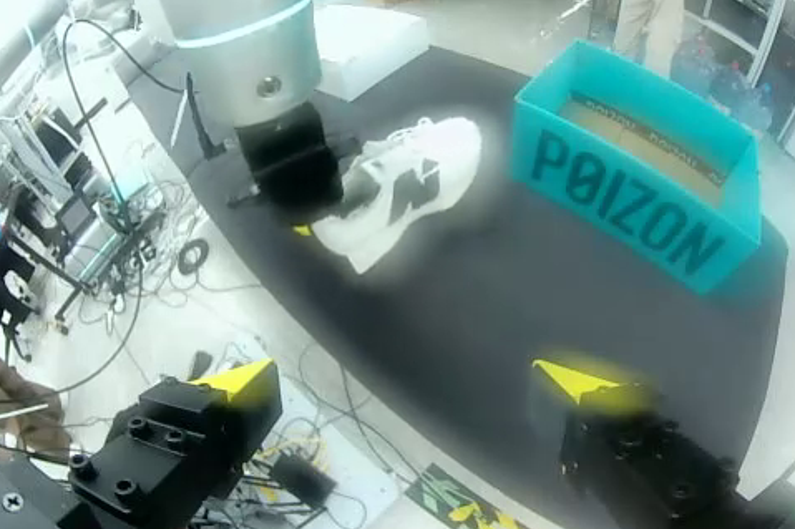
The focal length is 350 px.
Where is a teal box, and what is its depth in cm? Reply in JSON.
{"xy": [691, 236], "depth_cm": 36.1}
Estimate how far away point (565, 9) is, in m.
2.618
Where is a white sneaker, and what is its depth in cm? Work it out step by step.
Location: (422, 168)
Opposite edges: (367, 143), (422, 216)
Apparent span = √((422 - 367)² + (216 - 143)²) = 91 px
Actual span ≈ 12.1 cm
Depth = focal length × actual span / apparent span = 350 × 12.1 / 91 = 46.5 cm
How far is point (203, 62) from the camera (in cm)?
17.1
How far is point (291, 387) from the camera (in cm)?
107.2
